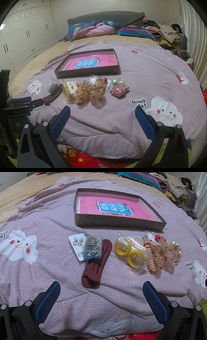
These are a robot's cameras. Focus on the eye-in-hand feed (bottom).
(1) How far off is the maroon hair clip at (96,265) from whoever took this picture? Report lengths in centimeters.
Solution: 18.2
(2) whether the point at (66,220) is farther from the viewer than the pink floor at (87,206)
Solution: No.
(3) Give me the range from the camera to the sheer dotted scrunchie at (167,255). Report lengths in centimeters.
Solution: 21.0
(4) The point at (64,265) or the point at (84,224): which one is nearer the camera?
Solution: point at (64,265)
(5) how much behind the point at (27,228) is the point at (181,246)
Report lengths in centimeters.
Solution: 7.2
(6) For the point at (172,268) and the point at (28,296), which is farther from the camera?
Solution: point at (172,268)
